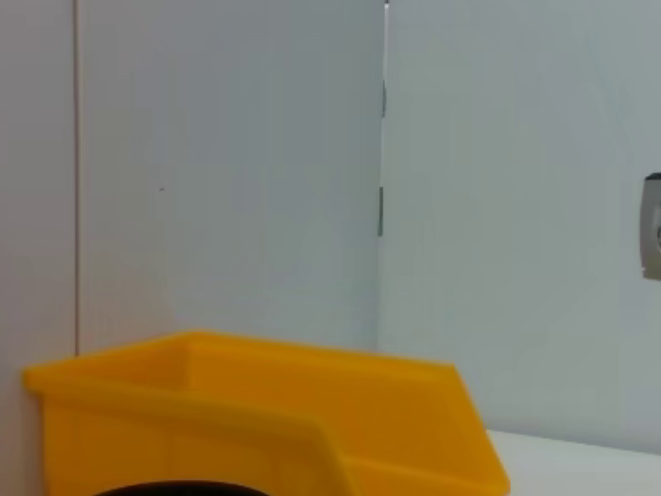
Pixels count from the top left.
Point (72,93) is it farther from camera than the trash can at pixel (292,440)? yes
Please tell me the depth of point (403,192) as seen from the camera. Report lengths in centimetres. I'd estimate 91.9 centimetres.
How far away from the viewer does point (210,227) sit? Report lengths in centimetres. I'd say 69.0 centimetres.
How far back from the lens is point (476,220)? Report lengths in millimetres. Point (476,220) sits about 895 millimetres away.
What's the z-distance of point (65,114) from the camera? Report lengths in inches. Maybe 22.0 inches.
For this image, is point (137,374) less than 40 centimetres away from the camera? no
